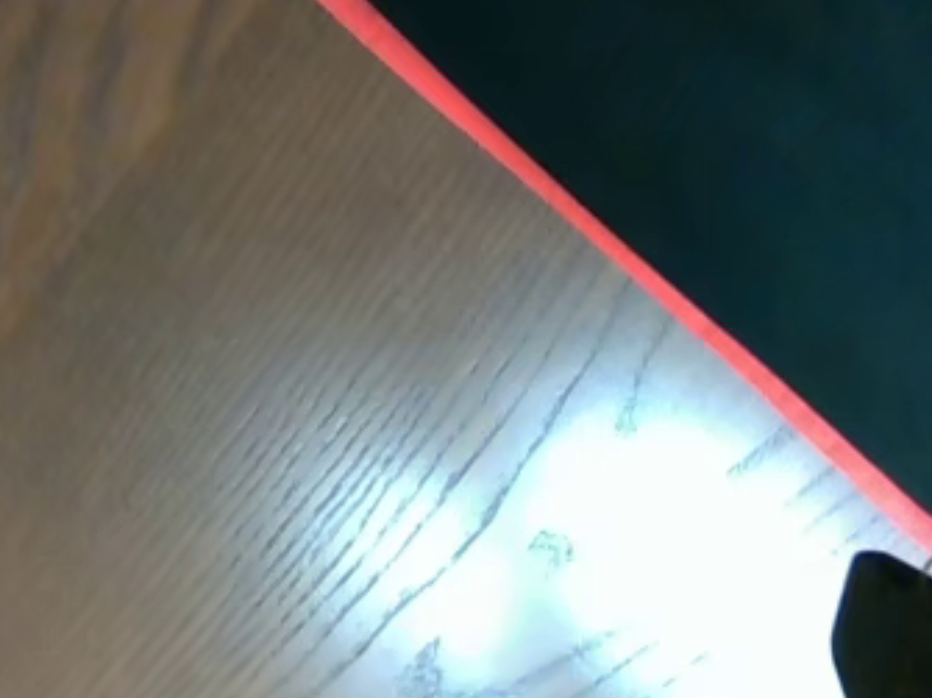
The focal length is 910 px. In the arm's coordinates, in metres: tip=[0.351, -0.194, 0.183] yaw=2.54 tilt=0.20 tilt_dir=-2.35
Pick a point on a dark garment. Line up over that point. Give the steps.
Dark garment: at (872, 40)
Spot straight below the gripper: (365, 273)
Gap right in the picture ~ 0.147 m
Gap up in the picture ~ 0.071 m
Picture right, in the arm's axes = (cos(yaw), sin(yaw)) = (cos(2.54), sin(2.54)) = (-0.824, 0.566)
Picture up, in the arm's axes = (-sin(yaw), cos(yaw)) = (-0.566, -0.824)
Move = gap right * picture right + gap up * picture up = 0.147 * (-0.824, 0.566) + 0.071 * (-0.566, -0.824) = (-0.161, 0.025) m
Goal = tip + move = (0.351, -0.194) + (-0.161, 0.025) = (0.190, -0.169) m
Distance to move = sqrt((-0.161)**2 + 0.025**2) = 0.163 m
Lined up to begin with (within 0.02 m)? 0.163 >= 0.02, so no
